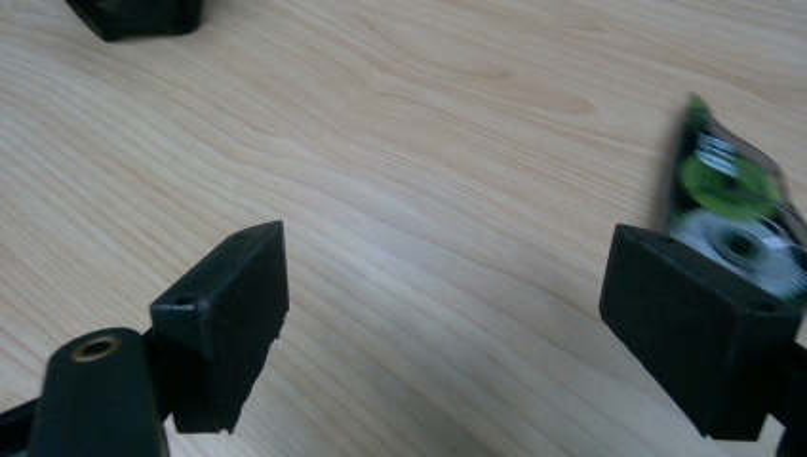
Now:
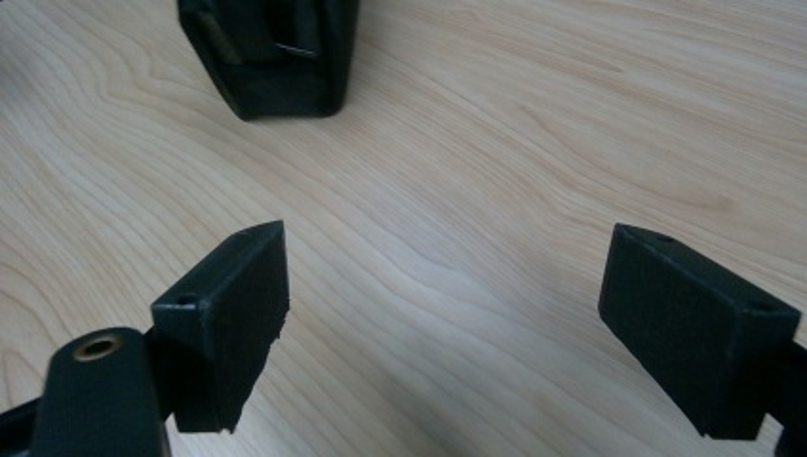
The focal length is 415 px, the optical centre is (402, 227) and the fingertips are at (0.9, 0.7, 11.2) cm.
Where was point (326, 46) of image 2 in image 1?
out of view
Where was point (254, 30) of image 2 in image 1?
out of view
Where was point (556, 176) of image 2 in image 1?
[376, 64]
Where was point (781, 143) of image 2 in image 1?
[558, 29]
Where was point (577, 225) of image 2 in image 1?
[386, 97]
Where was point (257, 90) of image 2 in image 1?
[114, 8]
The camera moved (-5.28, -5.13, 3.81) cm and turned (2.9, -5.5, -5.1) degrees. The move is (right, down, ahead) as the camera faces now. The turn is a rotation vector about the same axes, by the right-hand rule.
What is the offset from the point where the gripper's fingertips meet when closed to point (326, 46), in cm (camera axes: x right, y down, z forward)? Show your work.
Same point in image 1: out of view, so can't triangulate
Estimated depth ≈ 18.6 cm
Right of the camera = (x − centre x) × depth ÷ focal length = (326 − 402) × 18.6 ÷ 415 = -3.4 cm
Down from the camera = (y − centre y) × depth ÷ focal length = (46 − 227) × 18.6 ÷ 415 = -8.1 cm
From the fingertips = (right, down, depth) − fingertips = (-3.4, -8.1, 18.6) − (0.9, 0.7, 11.2) = (-4.3, -8.8, 7.4) cm
Between the fingers? no
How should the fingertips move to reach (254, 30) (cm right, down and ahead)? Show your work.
Same point in image 1: out of view, so can't triangulate
Estimated depth ≈ 17.3 cm
Right of the camera = (x − centre x) × depth ÷ focal length = (254 − 402) × 17.3 ÷ 415 = -6.2 cm
Down from the camera = (y − centre y) × depth ÷ focal length = (30 − 227) × 17.3 ÷ 415 = -8.2 cm
From the fingertips = (right, down, depth) − fingertips = (-6.2, -8.2, 17.3) − (0.9, 0.7, 11.2) = (-7.1, -8.9, 6.1) cm
Between the fingers? no
